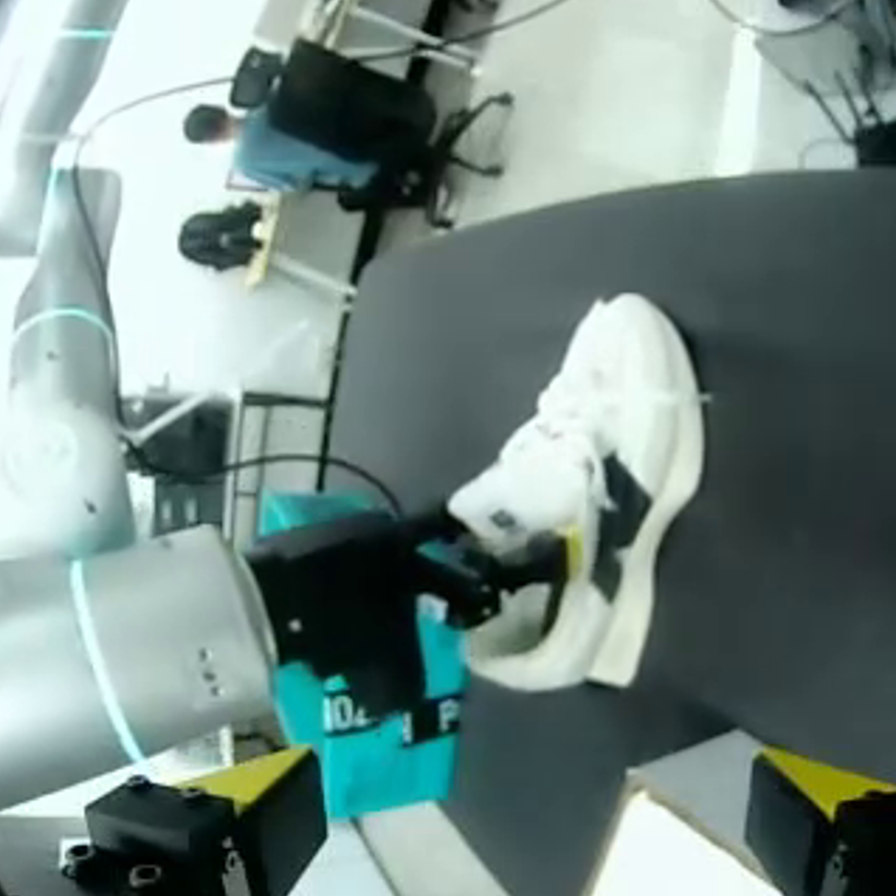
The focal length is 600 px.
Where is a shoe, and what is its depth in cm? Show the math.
Position in the image: (604, 469)
Opposite edges: (509, 687), (640, 297)
Apparent size = √((640 - 509)² + (687 - 297)²) = 411 px
True size ≈ 28.3 cm
Distance from the camera = focal length · true size / apparent size = 600 · 28.3 / 411 = 41.3 cm
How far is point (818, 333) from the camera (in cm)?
31.6
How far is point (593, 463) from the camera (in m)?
0.374
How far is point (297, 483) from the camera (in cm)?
316.9
